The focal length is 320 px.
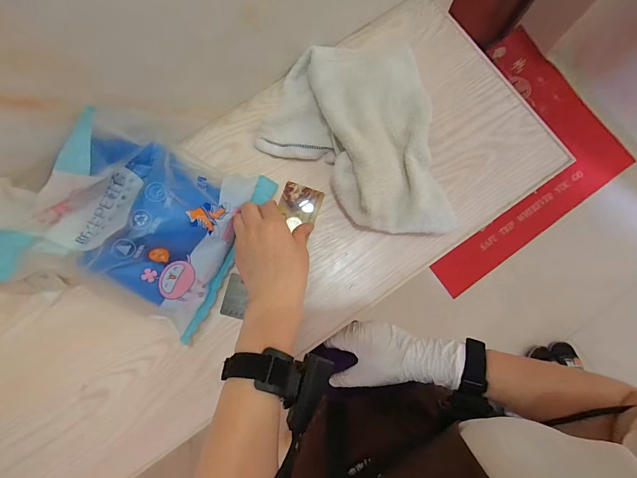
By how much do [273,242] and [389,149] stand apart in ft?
0.611

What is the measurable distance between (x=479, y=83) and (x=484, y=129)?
0.066 m

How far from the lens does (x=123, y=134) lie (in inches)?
12.92

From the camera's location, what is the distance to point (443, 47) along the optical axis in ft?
1.488

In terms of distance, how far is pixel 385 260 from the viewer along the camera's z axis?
16.43 inches

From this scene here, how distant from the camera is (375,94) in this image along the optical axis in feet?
1.331

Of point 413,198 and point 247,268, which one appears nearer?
point 247,268

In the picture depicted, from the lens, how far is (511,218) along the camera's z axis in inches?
54.72

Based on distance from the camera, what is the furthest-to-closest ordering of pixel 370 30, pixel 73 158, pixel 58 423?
pixel 370 30 > pixel 58 423 > pixel 73 158

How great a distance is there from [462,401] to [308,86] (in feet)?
1.423

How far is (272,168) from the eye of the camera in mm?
432

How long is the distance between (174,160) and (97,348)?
254 mm

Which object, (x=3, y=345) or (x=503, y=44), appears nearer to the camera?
(x=3, y=345)

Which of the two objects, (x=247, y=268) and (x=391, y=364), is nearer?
(x=247, y=268)

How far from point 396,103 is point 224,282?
319mm

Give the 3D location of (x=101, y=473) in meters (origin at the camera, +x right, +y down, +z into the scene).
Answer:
(-0.256, 0.277, 0.374)

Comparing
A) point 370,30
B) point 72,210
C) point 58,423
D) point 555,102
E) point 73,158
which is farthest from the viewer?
point 555,102

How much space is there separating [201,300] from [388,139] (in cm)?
30.2

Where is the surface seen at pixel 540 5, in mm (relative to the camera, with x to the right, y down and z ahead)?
(1034, -1087, 1477)

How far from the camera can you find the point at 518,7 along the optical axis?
1.294 meters

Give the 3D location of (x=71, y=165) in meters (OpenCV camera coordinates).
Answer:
(-0.233, -0.069, 0.299)

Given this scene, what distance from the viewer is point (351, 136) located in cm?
38.4

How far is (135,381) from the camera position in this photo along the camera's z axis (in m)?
0.392
